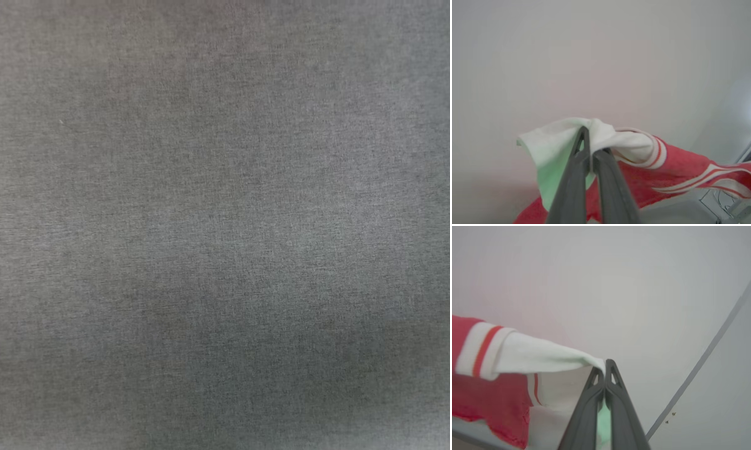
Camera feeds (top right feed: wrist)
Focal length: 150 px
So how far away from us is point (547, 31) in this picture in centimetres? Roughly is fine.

25

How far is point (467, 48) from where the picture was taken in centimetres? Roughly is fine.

21

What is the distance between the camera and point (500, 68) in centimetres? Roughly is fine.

24

